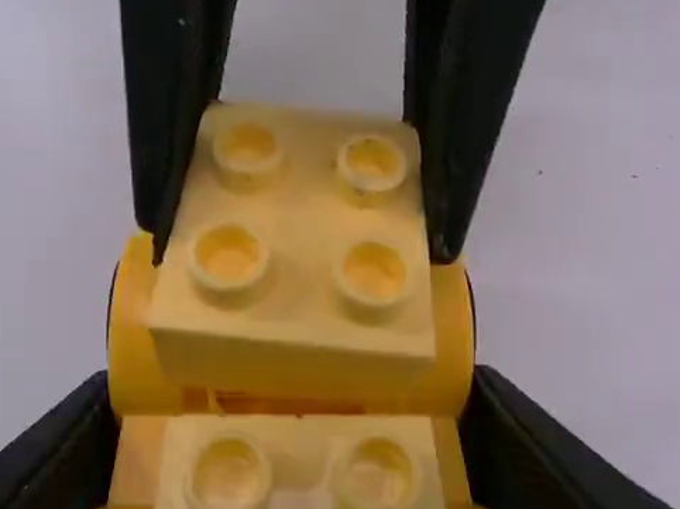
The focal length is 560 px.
How big is the gap between the gripper tips and the yellow wheeled block located at column 143, row 389?
(1) 3 centimeters
(2) 6 centimeters
1
In the wrist view, how should the gripper be shifted to sit in line with the studded yellow block located at column 292, row 284?
(1) 0 centimeters to the left / 4 centimeters up
(2) 0 centimeters to the left / 4 centimeters down
1
